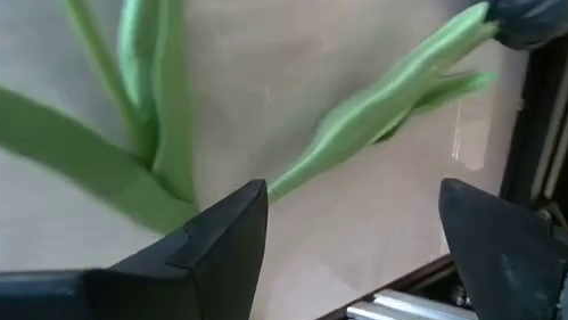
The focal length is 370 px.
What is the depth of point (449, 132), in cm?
16.8
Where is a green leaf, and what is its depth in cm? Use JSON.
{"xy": [22, 125], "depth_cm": 8.9}
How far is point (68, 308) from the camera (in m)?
0.036
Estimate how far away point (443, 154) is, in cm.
17.4
